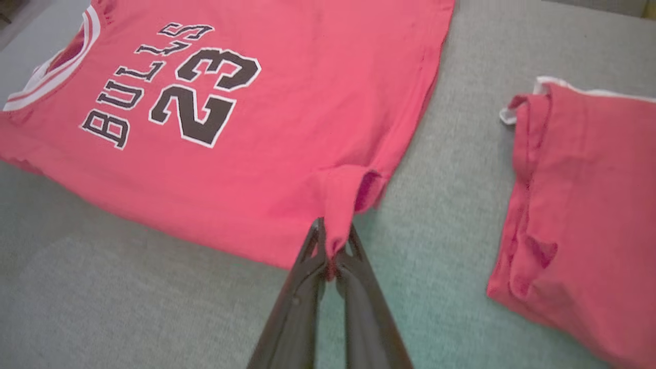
Q: Looking at this photo, what's the depth of point (559, 118)? Round it. Reply in plain English.
A: Its depth is about 13 cm.
Q: Of point (471, 200) and point (55, 294), which sits deeper in the scene? Reply in plain English.
A: Point (55, 294) is further.
Q: Estimate depth: point (511, 159). Round it. Reply in plain English.
A: Estimated at 16 cm.
Q: In terms of depth, which comes first from the camera: point (193, 37) or point (186, 244)? Reply in plain English.
A: Looks like point (186, 244).
Q: How far is point (55, 294) away from point (186, 244)? Round it. Reply in plain English.
A: My estimate is 12 cm.
